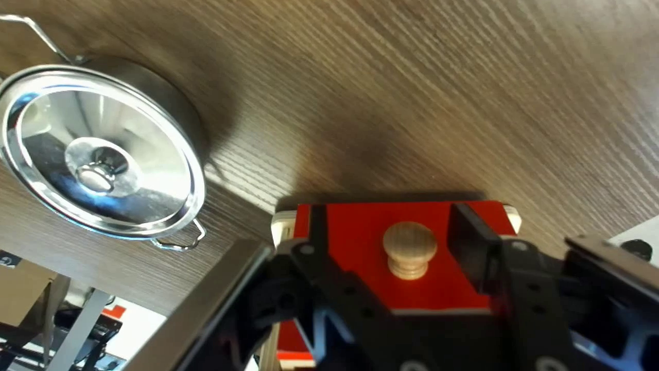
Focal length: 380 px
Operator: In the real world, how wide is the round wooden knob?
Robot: 2.4 centimetres
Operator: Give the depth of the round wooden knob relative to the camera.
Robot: 17.8 centimetres
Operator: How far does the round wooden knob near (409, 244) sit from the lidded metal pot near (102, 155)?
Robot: 15.3 centimetres
